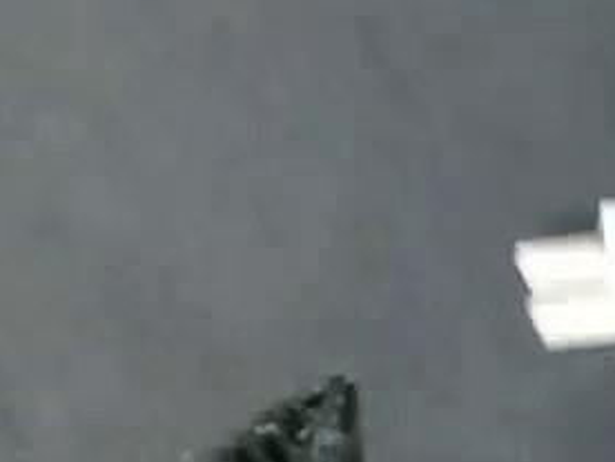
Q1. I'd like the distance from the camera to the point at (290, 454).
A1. approximately 11.1 centimetres

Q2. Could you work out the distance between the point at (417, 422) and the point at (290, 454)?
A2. approximately 8.6 centimetres

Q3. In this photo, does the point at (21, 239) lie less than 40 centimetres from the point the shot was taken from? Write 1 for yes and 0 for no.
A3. 1

